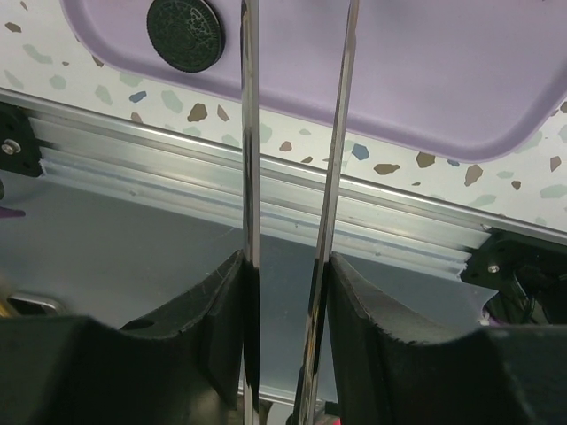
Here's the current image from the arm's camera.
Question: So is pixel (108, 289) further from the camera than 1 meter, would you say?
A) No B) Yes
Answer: A

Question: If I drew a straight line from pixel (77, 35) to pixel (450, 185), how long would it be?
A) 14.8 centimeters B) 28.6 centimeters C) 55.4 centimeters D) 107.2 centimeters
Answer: B

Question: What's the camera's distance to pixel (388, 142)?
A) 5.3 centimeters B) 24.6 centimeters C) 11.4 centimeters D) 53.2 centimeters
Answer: B

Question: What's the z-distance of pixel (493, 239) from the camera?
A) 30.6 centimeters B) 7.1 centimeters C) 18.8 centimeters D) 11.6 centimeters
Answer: A

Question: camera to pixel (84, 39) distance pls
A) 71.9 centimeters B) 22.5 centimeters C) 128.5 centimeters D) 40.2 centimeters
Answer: B

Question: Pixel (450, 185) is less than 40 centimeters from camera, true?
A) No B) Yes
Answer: B

